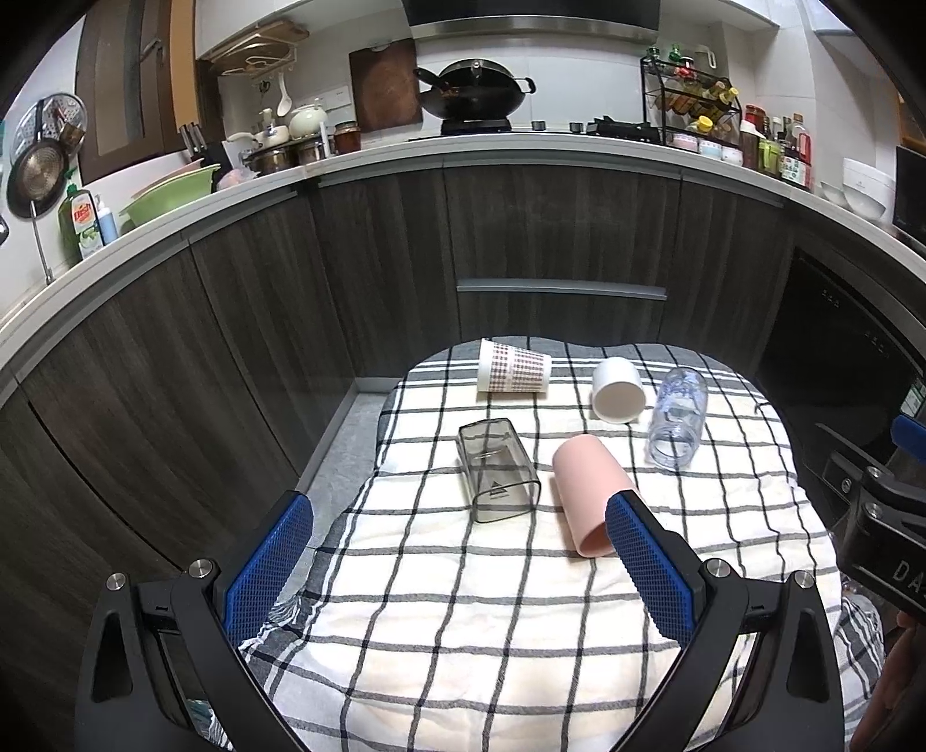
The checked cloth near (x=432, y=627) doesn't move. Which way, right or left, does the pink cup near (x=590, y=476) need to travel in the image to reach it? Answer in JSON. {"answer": "left"}
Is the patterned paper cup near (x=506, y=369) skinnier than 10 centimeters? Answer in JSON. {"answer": true}
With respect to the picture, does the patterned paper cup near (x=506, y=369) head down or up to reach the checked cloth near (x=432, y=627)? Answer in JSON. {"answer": "down"}
